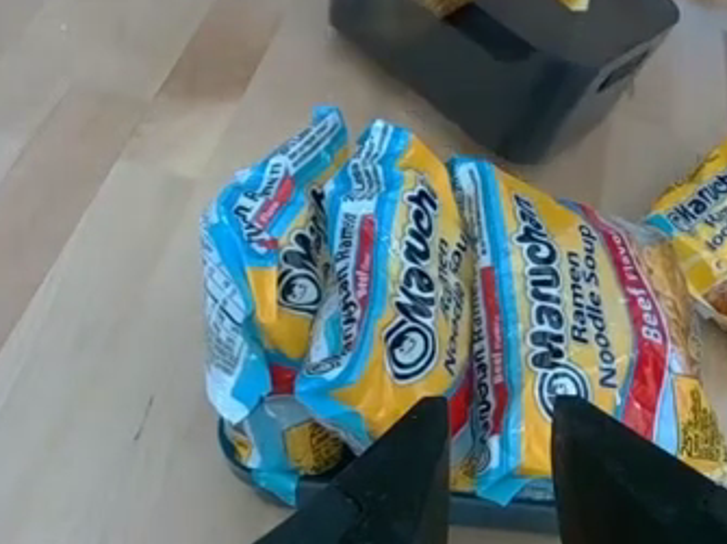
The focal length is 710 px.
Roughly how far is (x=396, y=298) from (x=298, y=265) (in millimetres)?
44

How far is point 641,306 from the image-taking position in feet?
0.857

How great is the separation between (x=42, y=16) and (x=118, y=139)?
11.6cm

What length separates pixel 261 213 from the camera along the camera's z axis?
0.252 metres

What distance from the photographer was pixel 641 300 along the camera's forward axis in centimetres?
26.4

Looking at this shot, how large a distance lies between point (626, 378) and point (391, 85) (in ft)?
0.962

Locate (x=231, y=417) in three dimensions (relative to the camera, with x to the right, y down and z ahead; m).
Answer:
(-0.043, 0.049, 0.238)

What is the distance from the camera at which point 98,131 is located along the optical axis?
422mm

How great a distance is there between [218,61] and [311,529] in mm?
442

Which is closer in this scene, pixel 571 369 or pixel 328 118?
pixel 571 369

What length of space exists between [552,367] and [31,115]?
0.338m

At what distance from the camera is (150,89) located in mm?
446

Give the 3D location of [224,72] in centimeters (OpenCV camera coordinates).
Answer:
(-8.7, -12.6, 46.2)

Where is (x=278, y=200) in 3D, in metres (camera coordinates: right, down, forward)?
(-0.030, -0.026, 0.261)

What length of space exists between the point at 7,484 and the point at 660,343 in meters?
0.276

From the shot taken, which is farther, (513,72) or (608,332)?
(513,72)

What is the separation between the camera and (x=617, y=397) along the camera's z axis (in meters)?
0.235

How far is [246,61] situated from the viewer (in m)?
0.471

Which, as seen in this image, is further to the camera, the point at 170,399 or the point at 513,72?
the point at 513,72

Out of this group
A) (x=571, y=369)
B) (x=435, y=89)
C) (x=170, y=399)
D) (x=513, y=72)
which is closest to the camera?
(x=571, y=369)

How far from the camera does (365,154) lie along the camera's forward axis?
0.259 metres

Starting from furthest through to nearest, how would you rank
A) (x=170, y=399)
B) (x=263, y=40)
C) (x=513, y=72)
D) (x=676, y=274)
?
1. (x=263, y=40)
2. (x=513, y=72)
3. (x=170, y=399)
4. (x=676, y=274)

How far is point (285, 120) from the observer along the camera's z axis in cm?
44.5
